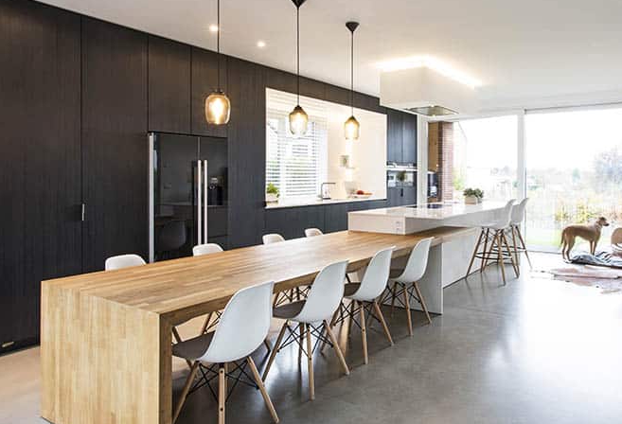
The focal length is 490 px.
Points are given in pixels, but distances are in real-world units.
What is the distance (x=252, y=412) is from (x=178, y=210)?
8.91 feet

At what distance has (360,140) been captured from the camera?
9024 millimetres

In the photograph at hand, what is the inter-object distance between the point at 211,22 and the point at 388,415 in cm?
366

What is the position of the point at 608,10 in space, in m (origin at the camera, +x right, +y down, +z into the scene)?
(2.53, -1.71, 4.09)

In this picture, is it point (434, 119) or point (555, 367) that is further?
point (434, 119)

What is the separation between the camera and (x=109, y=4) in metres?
4.16

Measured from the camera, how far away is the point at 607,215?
26.9 ft

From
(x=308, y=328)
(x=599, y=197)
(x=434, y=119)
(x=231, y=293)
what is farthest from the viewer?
(x=434, y=119)

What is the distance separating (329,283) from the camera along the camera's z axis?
3011 millimetres

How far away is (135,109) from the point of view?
482cm

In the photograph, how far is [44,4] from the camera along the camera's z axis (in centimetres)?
416

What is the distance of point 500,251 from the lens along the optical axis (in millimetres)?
6327

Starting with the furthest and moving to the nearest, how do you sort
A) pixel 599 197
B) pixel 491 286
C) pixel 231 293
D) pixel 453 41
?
pixel 599 197, pixel 491 286, pixel 453 41, pixel 231 293

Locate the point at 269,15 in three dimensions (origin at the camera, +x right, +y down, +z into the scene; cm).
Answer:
(-36, -171, 436)

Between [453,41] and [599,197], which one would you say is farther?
[599,197]

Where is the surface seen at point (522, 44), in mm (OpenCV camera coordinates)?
(2242, -1782, 5161)

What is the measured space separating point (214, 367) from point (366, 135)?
20.5 feet

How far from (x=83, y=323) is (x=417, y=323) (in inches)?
117

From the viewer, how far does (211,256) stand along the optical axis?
3.70m

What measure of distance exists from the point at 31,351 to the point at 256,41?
3.51 meters

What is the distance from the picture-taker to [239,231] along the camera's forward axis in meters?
5.92

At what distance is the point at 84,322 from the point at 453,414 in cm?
202

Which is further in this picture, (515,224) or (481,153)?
(481,153)
